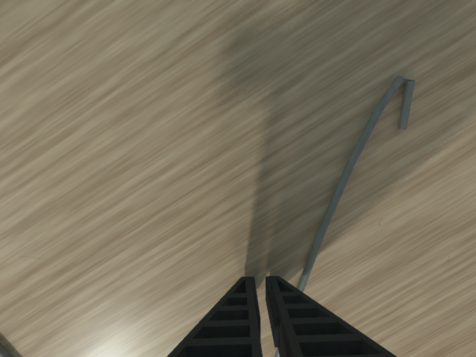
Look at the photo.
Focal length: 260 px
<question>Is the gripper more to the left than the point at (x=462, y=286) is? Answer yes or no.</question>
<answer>yes</answer>
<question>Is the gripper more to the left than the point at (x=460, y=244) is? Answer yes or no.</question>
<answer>yes</answer>
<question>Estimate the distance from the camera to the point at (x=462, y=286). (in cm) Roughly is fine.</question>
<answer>approx. 12 cm</answer>
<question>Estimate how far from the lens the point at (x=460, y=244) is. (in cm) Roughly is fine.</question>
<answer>approx. 11 cm</answer>
